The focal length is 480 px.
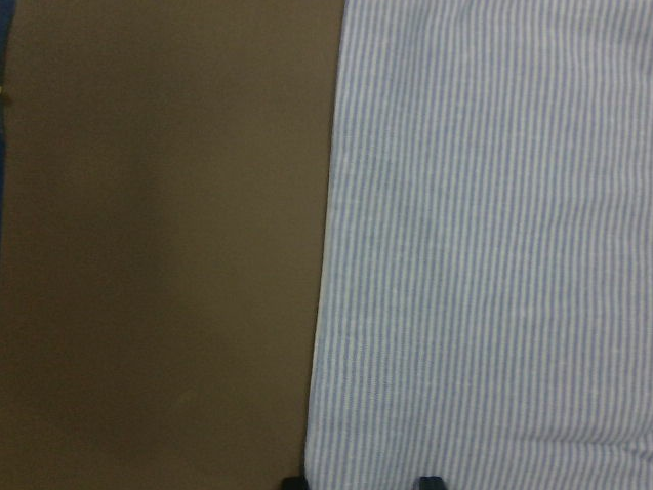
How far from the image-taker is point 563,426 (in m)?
0.145

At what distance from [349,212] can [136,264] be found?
69 millimetres

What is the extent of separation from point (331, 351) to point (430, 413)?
3.6 cm

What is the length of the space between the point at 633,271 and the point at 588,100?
55 millimetres

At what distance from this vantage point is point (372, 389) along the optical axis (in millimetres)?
148

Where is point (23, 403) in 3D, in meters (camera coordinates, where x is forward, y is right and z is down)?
(0.149, -0.095, 0.050)

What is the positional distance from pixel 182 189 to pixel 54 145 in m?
0.044

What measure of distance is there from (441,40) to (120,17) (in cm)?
10.4

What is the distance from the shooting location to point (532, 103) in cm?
15.1

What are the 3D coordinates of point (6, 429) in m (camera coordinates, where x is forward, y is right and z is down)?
(0.149, -0.101, 0.058)

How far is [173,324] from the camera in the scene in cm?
15.0

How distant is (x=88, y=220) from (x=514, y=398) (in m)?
0.144

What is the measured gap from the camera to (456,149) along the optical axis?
0.495 ft

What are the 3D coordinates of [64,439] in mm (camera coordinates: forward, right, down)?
(148, -82, 61)

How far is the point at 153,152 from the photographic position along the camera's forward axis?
0.502 feet

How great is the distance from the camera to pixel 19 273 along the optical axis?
0.152 meters

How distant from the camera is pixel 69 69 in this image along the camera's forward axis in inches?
6.10

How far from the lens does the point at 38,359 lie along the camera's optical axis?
0.150 metres
